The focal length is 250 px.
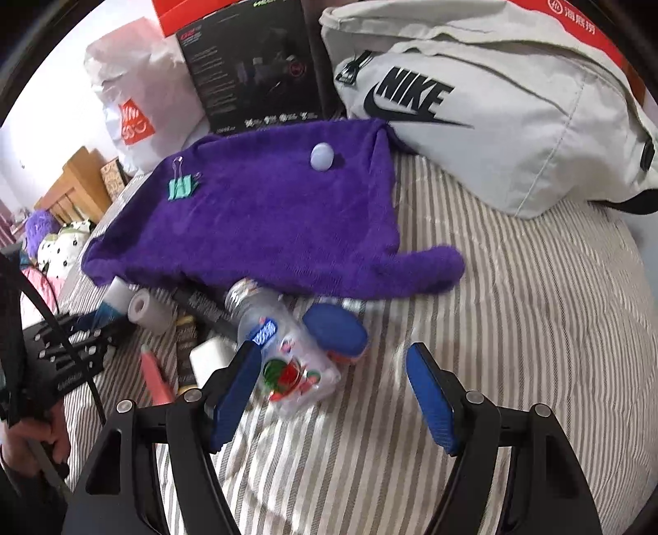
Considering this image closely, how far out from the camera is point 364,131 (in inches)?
9.39

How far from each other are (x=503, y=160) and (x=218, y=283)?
0.239 meters

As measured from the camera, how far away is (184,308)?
165 millimetres

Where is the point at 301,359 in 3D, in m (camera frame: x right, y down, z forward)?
(-0.015, 0.037, 0.113)

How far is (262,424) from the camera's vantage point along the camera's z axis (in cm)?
13.1

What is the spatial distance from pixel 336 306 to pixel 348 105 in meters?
0.289

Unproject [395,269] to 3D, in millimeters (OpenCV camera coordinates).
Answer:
(33, -5, 132)

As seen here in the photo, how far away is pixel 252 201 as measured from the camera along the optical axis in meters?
0.237

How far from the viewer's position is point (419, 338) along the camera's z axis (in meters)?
0.148

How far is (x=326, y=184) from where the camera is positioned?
23.3 cm

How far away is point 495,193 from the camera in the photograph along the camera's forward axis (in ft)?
0.601

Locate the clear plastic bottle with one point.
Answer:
[288, 354]

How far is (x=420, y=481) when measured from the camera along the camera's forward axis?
0.330 feet

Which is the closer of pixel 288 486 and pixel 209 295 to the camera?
pixel 288 486

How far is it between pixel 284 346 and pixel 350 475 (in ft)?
0.274

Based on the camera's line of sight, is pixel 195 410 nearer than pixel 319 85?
Yes

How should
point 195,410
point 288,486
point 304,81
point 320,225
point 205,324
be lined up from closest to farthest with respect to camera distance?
point 195,410
point 288,486
point 205,324
point 320,225
point 304,81

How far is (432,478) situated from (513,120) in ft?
0.790
